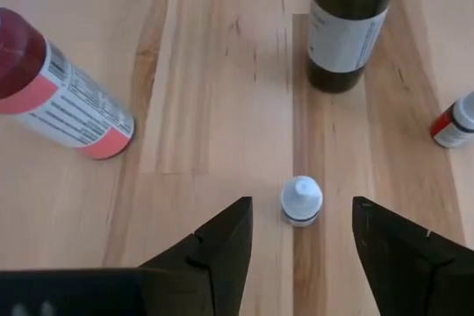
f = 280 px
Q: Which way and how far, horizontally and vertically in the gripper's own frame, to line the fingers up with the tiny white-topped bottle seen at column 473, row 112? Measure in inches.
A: right 3.1 in, up 1.2 in
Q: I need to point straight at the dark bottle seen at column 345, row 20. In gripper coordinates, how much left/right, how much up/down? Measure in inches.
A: right 0.7 in, up 2.7 in
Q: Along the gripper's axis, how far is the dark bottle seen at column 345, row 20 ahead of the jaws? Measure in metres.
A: approx. 0.035 m
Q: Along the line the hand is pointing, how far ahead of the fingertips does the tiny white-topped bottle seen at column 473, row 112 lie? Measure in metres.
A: approx. 0.032 m
